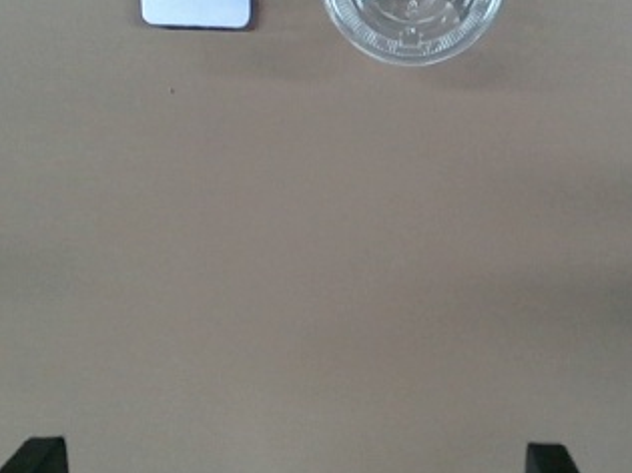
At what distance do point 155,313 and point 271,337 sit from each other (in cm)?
9.3

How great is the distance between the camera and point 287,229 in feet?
1.947

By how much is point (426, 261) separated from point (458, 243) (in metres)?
0.028

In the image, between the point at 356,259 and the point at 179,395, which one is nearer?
the point at 356,259

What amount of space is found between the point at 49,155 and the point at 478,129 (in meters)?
0.318

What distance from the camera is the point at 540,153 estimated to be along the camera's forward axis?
1.856 ft

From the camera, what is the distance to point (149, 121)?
57.2 cm

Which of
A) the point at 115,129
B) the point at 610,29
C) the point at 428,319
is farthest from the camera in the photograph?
the point at 428,319

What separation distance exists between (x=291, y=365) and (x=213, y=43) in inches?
10.18

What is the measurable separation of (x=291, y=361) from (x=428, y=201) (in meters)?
0.169

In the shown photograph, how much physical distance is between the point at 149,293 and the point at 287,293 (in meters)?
0.107

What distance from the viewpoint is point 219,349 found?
24.69 inches

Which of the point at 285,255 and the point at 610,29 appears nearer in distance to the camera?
the point at 610,29

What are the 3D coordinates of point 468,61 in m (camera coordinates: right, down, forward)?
(0.110, -0.127, 0.547)

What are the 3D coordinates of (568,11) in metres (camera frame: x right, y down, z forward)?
(0.180, -0.160, 0.533)

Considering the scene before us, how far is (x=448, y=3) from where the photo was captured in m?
0.402

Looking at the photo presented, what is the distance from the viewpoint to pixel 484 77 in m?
0.550

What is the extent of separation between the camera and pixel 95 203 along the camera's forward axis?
593 mm

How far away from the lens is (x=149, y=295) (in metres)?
0.615

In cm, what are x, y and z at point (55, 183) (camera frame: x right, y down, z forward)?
(-19.5, -4.1, 59.0)

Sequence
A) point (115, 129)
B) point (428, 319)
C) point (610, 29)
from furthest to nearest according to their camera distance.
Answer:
point (428, 319) → point (115, 129) → point (610, 29)

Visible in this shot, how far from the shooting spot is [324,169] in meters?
0.577

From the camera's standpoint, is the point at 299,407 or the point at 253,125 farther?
the point at 299,407
